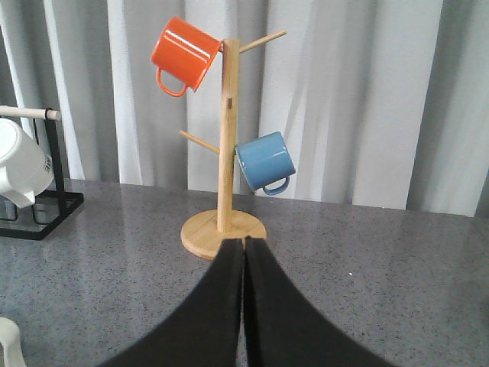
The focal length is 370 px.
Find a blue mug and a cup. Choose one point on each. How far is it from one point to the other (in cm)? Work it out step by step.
Blue mug: pixel (263, 158), depth ≈ 50.4 cm
Cup: pixel (26, 167), depth ≈ 51.1 cm
Offset across the image ≈ 32.2 cm
Depth offset = 51.1 - 50.4 = 0.7 cm
Total distance = √(offset across the image² + depth offset²) = √(32.2² + 0.7²) = 32.2 cm
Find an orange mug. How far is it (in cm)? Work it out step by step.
Position in the image: (186, 51)
Opposite edges: (156, 45), (204, 73)
Apparent size = √((204 - 156)² + (73 - 45)²) = 56 px
True size ≈ 6.7 cm
Depth = focal length × true size / apparent size = 370 × 6.7 / 56 = 44.3 cm
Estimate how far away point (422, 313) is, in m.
0.45
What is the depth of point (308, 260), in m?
0.54
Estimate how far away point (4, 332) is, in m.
0.29
